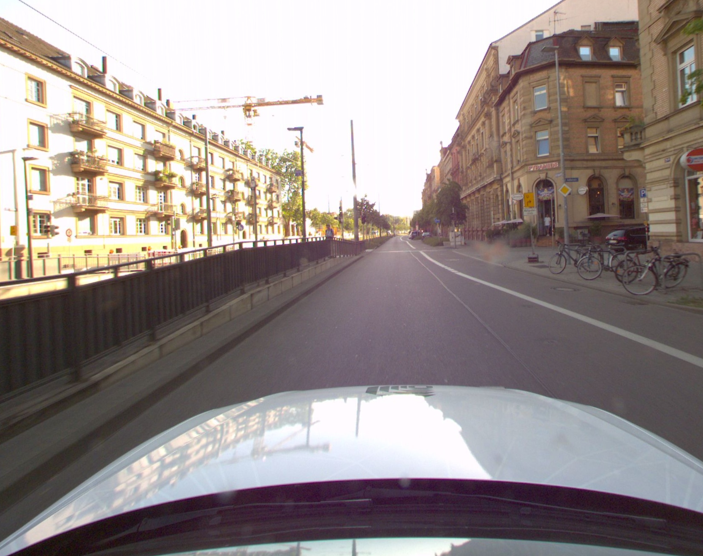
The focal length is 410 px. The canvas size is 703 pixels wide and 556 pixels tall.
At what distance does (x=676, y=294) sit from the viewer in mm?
8351

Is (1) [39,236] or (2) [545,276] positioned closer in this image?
(2) [545,276]

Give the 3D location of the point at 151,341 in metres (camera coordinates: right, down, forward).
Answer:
(-2.27, 0.70, 5.11)

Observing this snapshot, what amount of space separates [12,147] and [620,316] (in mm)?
36461

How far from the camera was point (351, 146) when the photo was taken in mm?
29362

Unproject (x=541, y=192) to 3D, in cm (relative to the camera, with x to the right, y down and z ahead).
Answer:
(1438, -632, 2910)

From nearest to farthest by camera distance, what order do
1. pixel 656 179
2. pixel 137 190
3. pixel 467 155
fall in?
pixel 656 179 < pixel 137 190 < pixel 467 155

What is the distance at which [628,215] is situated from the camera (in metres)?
28.4

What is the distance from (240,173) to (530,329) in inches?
2668

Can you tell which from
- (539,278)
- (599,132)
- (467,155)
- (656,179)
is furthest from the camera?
(467,155)

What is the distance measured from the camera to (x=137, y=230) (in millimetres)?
42438

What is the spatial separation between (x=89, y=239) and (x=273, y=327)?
3566 centimetres

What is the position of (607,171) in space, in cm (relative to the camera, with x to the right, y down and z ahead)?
(1895, -768, 2779)

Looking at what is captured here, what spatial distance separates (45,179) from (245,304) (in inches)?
1275

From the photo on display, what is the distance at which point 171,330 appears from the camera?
5.59 m

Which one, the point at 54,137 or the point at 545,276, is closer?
the point at 545,276

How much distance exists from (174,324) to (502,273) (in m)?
11.3

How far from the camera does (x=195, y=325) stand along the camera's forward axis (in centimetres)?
594

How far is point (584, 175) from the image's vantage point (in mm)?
27761

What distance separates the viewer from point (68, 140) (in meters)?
33.6

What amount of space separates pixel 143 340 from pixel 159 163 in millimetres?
46422

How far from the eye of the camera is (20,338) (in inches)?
138

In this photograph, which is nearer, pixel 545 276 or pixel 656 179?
pixel 545 276
